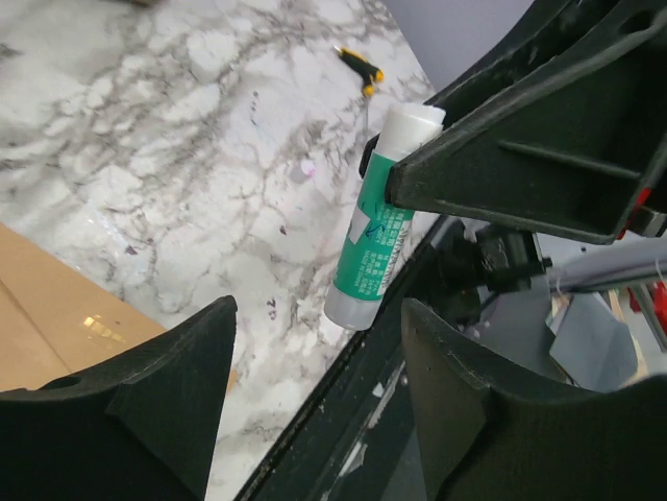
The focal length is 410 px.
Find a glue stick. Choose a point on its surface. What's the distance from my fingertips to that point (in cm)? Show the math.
Where the fingertips would meet: at (318, 307), depth ≈ 14.9 cm
Glue stick: at (378, 230), depth ≈ 13.0 cm
Ahead = object depth - fingertip depth = 13.0 - 14.9 = -1.9 cm
Right of the fingertips ≈ 2.0 cm
Down from the fingertips ≈ -2.7 cm
Straight-line distance = √(ahead² + right² + down²) = √((-1.9)² + 2.0² + (-2.7)²) = 3.9 cm
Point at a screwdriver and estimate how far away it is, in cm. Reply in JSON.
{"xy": [369, 73], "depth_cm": 58.0}
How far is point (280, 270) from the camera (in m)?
0.42
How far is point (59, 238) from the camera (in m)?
0.30
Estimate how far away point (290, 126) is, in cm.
47.4
